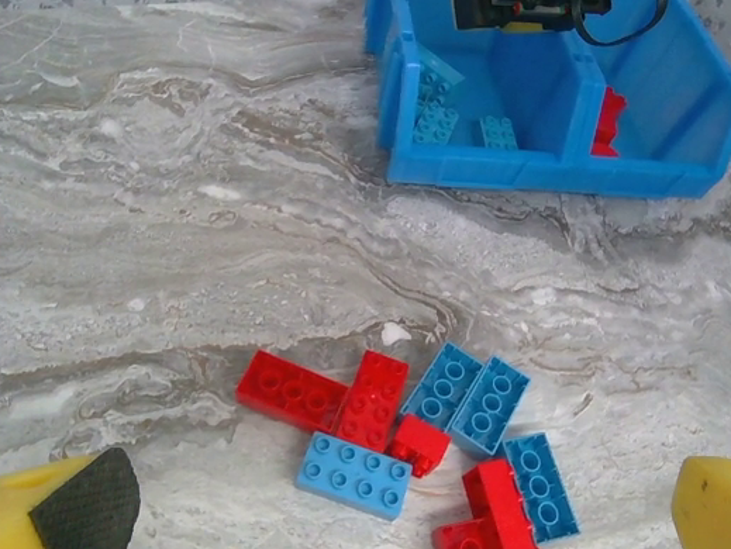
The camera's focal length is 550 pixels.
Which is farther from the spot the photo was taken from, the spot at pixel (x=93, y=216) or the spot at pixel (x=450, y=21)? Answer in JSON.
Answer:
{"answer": "spot at pixel (x=450, y=21)"}
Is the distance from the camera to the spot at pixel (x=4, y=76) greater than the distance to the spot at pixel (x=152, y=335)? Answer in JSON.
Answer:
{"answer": true}
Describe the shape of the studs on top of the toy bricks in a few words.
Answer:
Short, round cylinders
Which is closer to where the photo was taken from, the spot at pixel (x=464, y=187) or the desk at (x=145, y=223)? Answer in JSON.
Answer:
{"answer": "desk at (x=145, y=223)"}
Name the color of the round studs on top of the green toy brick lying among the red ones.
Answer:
There is no green brick here; the bricks lying among the red ones are blue.
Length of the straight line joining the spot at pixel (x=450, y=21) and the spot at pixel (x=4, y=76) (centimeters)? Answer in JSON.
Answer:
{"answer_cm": 41.7}
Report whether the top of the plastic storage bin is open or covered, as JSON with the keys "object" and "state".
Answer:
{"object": "plastic storage bin", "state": "open"}
